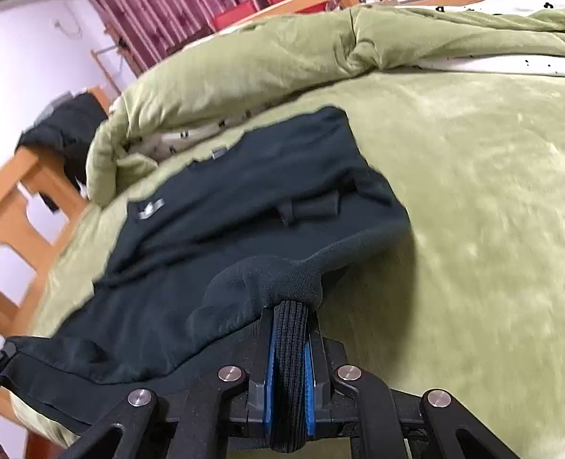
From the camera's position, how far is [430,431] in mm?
52

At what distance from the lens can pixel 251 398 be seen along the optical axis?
7.0 centimetres

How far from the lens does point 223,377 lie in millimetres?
75

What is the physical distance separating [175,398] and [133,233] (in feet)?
1.555

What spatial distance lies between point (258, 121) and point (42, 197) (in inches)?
31.61

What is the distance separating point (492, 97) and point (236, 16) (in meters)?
2.073

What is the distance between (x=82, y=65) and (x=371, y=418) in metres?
2.576

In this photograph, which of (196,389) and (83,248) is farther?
(83,248)

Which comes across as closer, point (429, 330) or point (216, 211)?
point (429, 330)

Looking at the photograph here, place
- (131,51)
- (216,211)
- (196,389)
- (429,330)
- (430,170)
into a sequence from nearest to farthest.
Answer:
(196,389)
(429,330)
(430,170)
(216,211)
(131,51)

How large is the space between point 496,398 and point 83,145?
1.117 metres

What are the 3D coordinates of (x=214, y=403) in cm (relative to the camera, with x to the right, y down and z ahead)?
(-1.8, 4.5, 6.4)

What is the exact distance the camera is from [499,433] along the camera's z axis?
11.6 cm

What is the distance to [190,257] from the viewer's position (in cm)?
39.8

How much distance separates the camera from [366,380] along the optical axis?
0.243 ft

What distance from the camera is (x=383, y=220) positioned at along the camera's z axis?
0.928 ft

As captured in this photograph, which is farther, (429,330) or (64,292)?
(64,292)

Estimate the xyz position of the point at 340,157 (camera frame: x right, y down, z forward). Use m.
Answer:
(0.074, -0.092, 0.359)

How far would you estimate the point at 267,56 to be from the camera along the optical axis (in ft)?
2.021

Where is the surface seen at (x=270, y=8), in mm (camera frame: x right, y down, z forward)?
(-48, -789, 822)

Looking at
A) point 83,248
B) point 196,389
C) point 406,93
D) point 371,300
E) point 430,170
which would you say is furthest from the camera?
point 83,248

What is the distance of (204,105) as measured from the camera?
0.663 meters

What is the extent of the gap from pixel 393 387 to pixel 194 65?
2.542 ft
